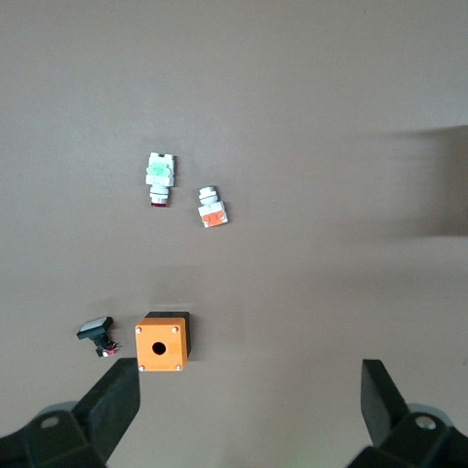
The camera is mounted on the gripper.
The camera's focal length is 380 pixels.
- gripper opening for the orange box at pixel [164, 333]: 82 mm.
